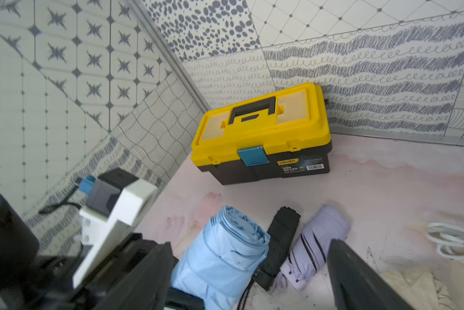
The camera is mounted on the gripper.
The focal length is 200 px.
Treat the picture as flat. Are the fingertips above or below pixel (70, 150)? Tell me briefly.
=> In the picture, the fingertips are below pixel (70, 150).
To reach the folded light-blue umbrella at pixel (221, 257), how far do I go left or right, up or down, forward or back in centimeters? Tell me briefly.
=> Should be 2.4 centimeters left, 7.7 centimeters down and 5.0 centimeters forward.
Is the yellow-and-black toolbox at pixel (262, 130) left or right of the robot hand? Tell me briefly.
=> Right, no doubt.
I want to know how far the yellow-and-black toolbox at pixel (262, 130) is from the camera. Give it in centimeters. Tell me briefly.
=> Maybe 46.4 centimeters.
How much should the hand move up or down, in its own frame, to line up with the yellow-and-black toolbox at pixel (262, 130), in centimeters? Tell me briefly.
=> It's 10.3 centimeters down.
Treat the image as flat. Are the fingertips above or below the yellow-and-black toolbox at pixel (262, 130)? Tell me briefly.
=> In the image, the fingertips are below the yellow-and-black toolbox at pixel (262, 130).
